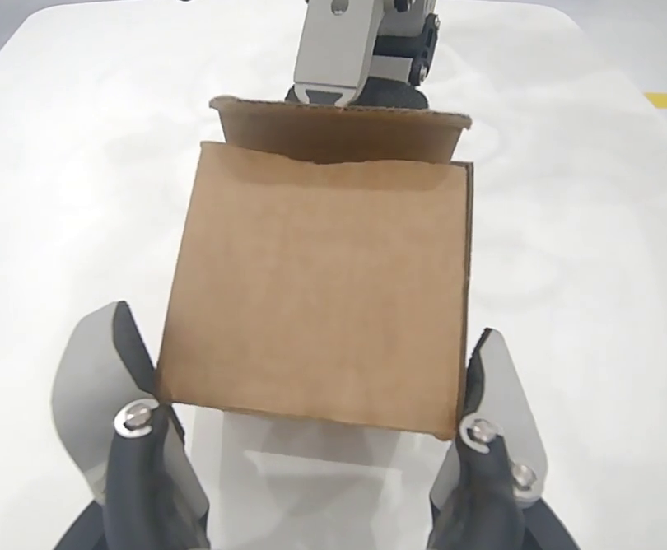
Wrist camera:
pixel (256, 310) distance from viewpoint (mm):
103
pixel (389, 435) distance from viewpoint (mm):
167
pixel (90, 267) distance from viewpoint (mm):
218
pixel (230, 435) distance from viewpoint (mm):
163
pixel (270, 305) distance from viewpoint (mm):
104
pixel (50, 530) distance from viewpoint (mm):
134
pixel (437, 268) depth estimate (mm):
112
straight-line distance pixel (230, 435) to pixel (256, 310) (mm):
89
